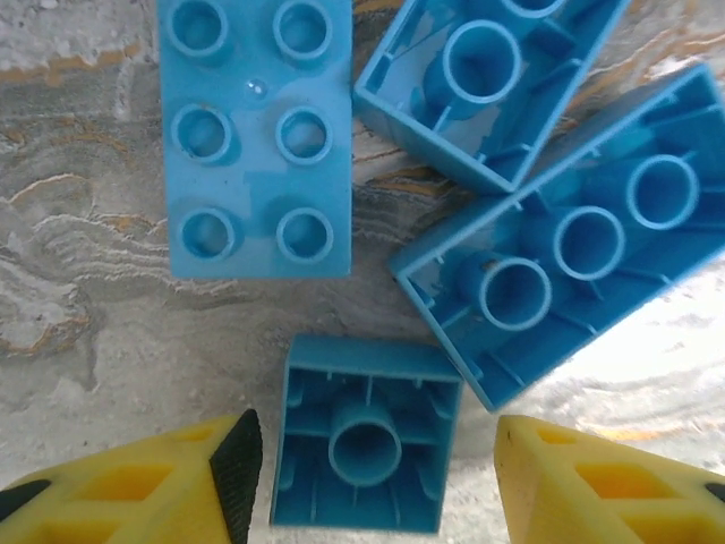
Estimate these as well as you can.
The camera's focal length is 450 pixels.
What's the range from the camera to the point at 297,371?
a. 276 mm
b. 49 mm
c. 155 mm
d. 87 mm
d
Guess how far the small square blue lego near 365,435 is from the lens.
a. 87 mm
b. 211 mm
c. 136 mm
a
How much distance separates the camera from the studs-up blue brick near 255,135?
a. 74 mm
b. 130 mm
a
Judging from the image, how far is the small square blue lego near 365,435 from the studs-up blue brick near 255,135?
a. 59 mm
b. 33 mm
a
From this vantage point, how far off is the point at 202,228?
a. 50 mm
b. 76 mm
b
In this picture, how far from the camera is the point at 142,205?
a. 20 mm
b. 93 mm
c. 43 mm
d. 9 mm
b
Estimate depth: the point at 299,479.
a. 145 mm
b. 86 mm
b
In this picture, how far from the camera is the point at 505,188?
a. 75 mm
b. 48 mm
a
